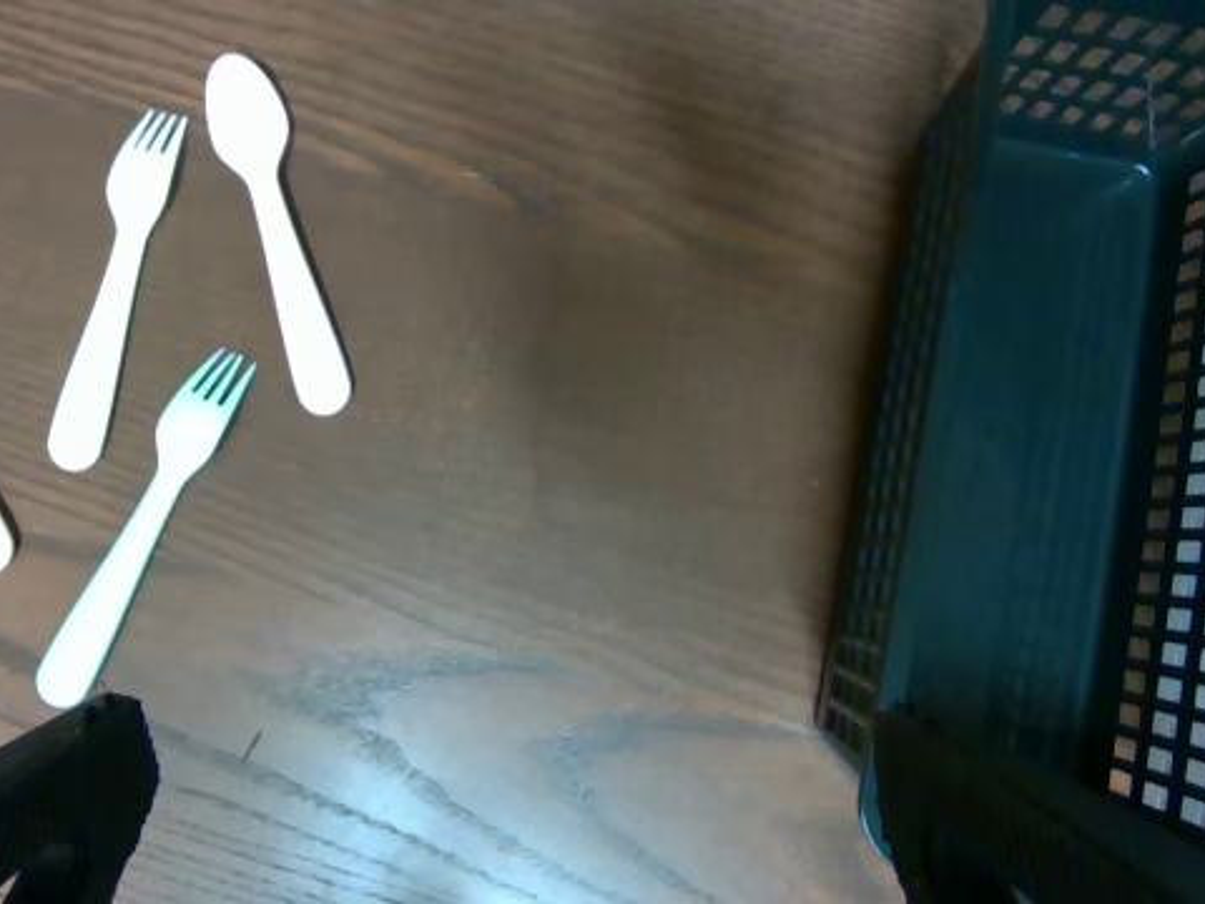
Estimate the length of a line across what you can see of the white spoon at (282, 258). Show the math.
True size ≈ 16.4 cm
Edge pixels: (231, 54), (321, 414)
Size in pixels = √((321 - 231)² + (414 - 54)²) = 371 px
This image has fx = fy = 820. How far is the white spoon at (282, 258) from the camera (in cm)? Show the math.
Depth = focal length × true size / size in pixels = 820 × 16.4 / 371 = 36.2 cm
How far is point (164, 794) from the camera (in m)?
0.326
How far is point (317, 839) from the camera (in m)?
0.322
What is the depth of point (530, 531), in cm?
33.2
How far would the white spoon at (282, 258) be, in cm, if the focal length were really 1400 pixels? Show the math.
Depth = focal length × true size / size in pixels = 1400 × 16.4 / 371 = 61.9 cm
